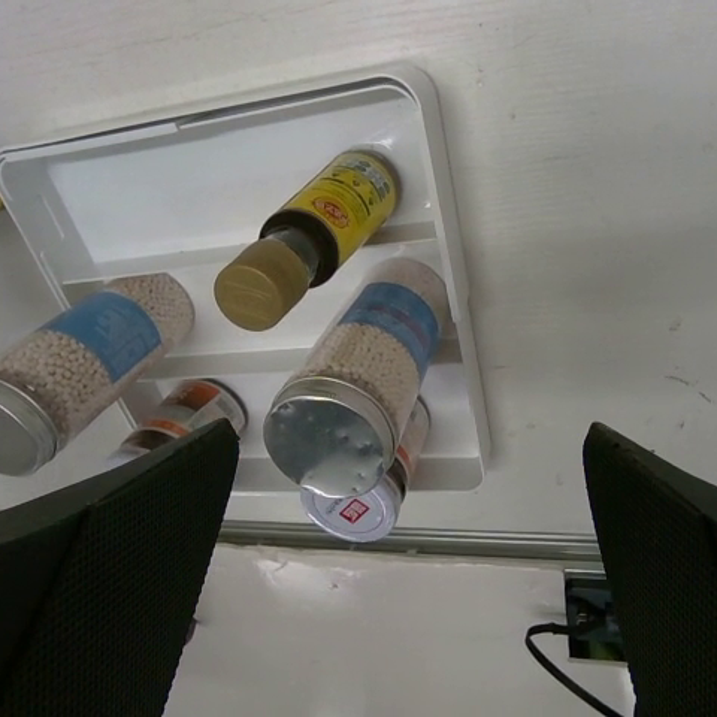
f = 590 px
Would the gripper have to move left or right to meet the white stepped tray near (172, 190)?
Left, no doubt.
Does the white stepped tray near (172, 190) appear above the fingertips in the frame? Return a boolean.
True.
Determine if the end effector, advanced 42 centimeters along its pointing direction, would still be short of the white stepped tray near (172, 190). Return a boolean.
false
